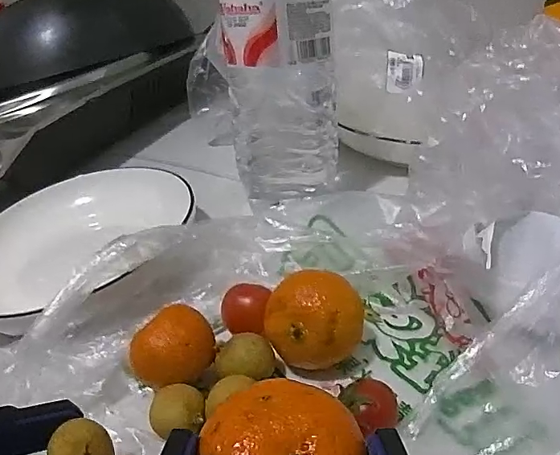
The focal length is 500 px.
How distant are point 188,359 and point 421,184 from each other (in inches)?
5.93

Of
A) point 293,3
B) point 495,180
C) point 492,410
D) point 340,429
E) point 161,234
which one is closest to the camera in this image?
point 340,429

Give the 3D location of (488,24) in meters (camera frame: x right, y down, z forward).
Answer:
(0.245, -0.252, 0.522)

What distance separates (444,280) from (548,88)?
0.346 feet

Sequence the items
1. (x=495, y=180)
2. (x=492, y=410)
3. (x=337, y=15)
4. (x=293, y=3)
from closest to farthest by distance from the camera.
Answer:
(x=492, y=410)
(x=495, y=180)
(x=293, y=3)
(x=337, y=15)

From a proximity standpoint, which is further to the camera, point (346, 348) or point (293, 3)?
point (293, 3)

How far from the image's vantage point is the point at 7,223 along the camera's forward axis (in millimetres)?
343

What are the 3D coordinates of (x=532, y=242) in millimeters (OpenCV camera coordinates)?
(115, 3, 205)

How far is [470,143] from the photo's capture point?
23.3 centimetres

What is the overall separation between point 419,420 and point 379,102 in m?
0.254

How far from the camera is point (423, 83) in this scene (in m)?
0.365

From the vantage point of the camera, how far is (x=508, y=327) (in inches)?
7.33

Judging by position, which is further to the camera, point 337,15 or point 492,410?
point 337,15

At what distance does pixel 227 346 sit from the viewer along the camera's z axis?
0.695 feet

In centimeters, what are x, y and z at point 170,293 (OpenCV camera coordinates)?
(-5.7, 3.3, 25.0)

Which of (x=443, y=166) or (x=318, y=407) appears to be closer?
(x=318, y=407)

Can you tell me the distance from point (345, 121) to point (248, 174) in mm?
99

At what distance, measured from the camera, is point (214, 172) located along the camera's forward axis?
1.403 feet

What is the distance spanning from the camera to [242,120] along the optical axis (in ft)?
1.033

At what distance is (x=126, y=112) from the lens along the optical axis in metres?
0.507

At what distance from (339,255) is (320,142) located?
8.5 centimetres

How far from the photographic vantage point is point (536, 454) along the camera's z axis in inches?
6.42
